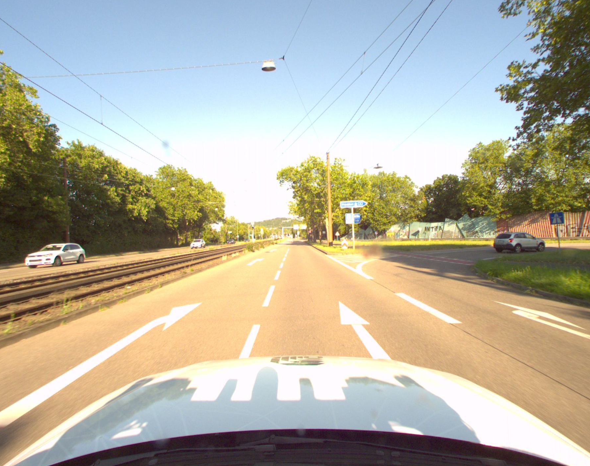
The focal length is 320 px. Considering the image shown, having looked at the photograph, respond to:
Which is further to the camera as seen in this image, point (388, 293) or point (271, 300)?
point (388, 293)

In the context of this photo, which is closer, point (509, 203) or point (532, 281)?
point (532, 281)

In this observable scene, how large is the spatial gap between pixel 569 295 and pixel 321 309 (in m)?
5.92

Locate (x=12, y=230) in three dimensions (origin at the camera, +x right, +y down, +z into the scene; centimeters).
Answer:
(-2681, -23, 3012)

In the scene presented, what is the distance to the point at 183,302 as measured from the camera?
302 inches

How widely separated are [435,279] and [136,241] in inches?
2089

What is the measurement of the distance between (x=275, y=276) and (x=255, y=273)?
4.85 feet

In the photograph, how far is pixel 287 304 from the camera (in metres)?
7.41

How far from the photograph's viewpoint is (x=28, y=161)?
29.8 meters

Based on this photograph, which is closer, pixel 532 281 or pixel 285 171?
pixel 532 281

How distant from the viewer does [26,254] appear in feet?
102

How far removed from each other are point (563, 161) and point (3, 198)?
7294 cm

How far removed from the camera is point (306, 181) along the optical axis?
4373 centimetres

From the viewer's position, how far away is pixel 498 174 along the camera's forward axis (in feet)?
188

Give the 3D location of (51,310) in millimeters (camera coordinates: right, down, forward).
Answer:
(-5456, 1713, 7121)

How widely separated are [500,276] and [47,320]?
1279 centimetres

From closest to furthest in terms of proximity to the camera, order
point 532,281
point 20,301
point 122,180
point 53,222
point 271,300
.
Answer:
point 271,300
point 20,301
point 532,281
point 53,222
point 122,180

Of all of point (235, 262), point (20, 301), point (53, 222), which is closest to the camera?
point (20, 301)

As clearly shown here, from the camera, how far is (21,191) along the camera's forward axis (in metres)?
28.5

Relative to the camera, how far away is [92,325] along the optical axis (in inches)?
227

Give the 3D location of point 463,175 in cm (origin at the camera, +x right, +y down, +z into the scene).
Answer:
(3286, -1096, 6286)

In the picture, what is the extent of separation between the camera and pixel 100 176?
44517 millimetres

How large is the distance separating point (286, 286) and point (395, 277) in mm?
4599
